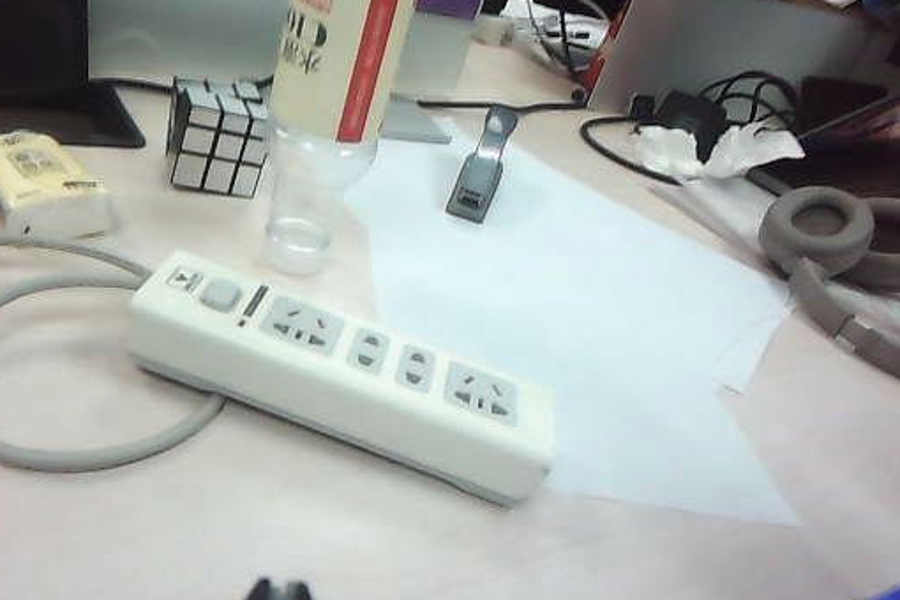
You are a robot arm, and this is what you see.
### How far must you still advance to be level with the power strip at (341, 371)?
0.217 metres.

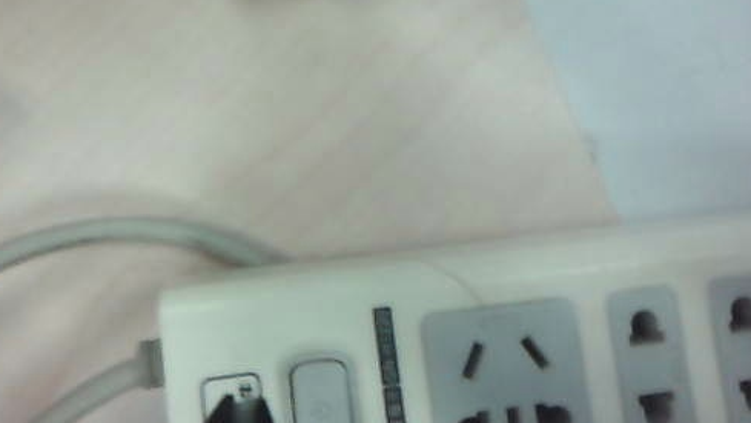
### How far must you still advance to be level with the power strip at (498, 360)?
0.044 metres.

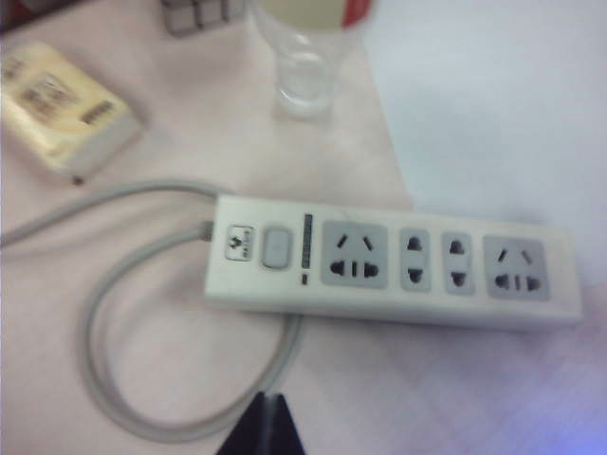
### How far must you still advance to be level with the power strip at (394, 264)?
0.121 metres.

